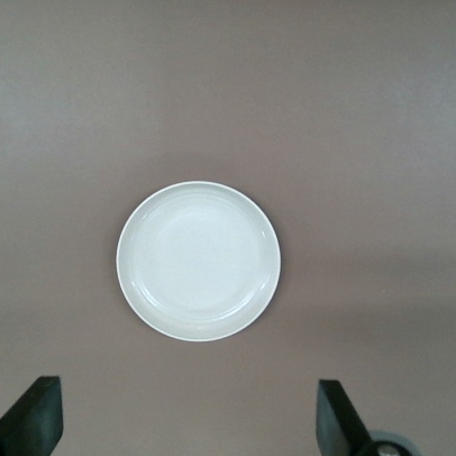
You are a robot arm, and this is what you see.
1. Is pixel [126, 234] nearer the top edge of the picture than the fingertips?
yes
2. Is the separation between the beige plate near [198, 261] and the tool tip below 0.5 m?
yes
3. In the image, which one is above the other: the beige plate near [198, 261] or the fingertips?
the beige plate near [198, 261]
